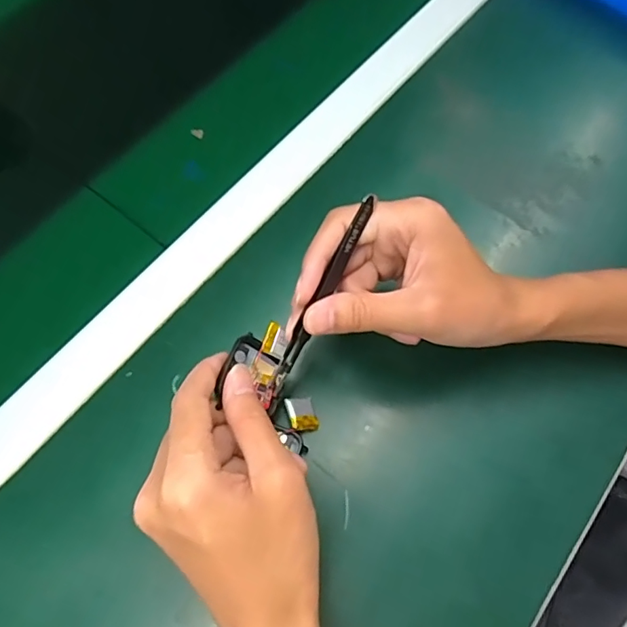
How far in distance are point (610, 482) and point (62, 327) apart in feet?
1.300

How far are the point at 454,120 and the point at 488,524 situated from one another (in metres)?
0.313

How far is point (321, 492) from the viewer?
0.314 m

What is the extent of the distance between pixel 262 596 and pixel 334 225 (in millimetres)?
184

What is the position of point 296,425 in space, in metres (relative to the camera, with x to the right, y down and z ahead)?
(-0.011, 0.071, 0.320)

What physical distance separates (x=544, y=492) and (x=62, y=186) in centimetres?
86.8

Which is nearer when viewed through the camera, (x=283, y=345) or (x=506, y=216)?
(x=283, y=345)

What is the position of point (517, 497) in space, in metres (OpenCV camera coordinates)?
(0.130, 0.117, 0.323)

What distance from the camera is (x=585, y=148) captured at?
42.8 centimetres

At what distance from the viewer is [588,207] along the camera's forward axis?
40.8 centimetres

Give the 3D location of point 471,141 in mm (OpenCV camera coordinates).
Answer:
(131, -142, 426)

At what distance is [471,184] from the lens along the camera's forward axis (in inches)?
16.03

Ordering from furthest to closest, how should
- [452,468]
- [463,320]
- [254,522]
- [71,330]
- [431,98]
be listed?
[431,98]
[71,330]
[452,468]
[463,320]
[254,522]

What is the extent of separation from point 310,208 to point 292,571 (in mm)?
263

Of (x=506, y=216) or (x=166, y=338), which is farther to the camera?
(x=506, y=216)

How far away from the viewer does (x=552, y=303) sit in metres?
0.296

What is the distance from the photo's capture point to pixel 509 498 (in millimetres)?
322

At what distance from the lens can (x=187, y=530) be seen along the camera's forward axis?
21.8 centimetres

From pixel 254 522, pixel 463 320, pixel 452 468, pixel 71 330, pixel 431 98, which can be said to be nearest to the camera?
pixel 254 522

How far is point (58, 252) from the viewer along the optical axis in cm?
39.8

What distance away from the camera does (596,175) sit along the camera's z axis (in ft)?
1.388

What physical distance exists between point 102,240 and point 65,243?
0.098 ft

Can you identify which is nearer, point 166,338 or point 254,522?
point 254,522
